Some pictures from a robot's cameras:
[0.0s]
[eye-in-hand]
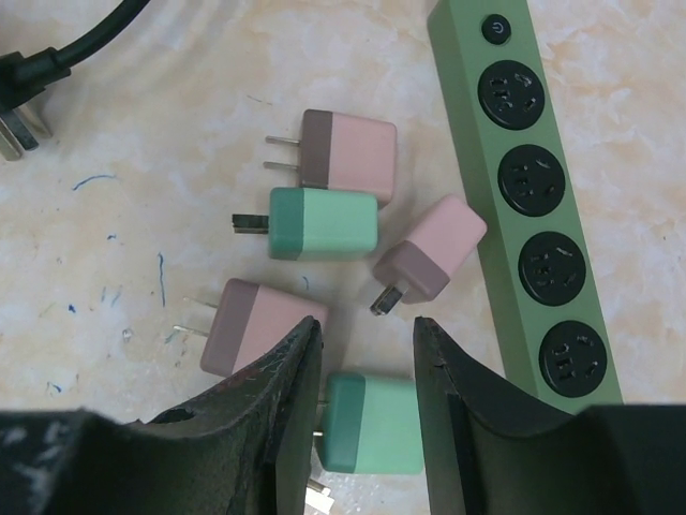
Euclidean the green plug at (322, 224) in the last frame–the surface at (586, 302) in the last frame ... 0.137 m
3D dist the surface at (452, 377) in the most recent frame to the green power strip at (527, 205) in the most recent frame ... 0.156 m
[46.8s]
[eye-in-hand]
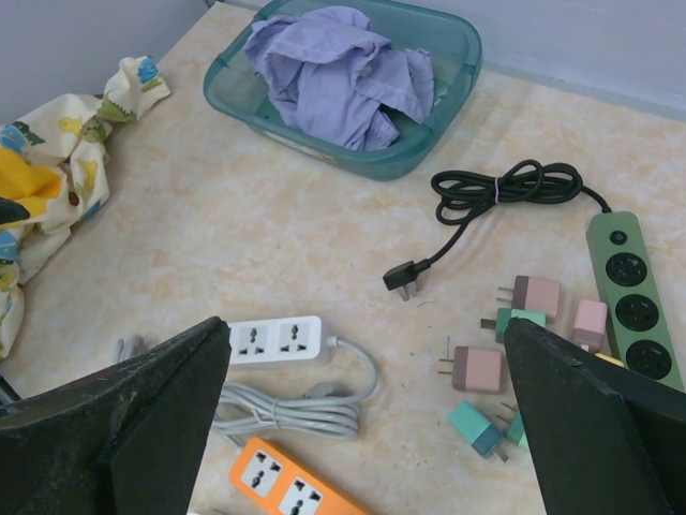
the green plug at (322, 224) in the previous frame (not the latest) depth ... 0.193 m
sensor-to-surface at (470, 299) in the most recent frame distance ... 0.498 m
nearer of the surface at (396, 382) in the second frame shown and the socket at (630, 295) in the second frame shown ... The socket at (630, 295) in the second frame shown
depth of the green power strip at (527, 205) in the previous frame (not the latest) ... 0.221 m
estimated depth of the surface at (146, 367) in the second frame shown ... 0.099 m
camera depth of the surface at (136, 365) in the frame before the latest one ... 0.215 m
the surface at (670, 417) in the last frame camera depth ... 0.064 m
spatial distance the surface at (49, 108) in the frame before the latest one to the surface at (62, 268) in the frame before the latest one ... 0.074 m
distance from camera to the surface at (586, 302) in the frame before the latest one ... 0.220 m
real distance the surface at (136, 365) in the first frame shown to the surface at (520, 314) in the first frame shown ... 0.178 m
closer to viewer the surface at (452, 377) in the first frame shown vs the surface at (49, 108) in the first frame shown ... The surface at (452, 377) in the first frame shown
